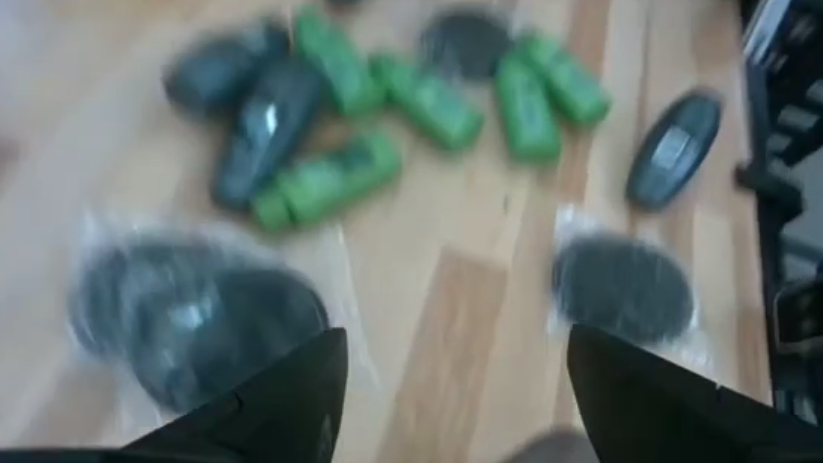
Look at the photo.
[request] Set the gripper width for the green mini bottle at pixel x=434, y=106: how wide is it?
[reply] 1.5 inches
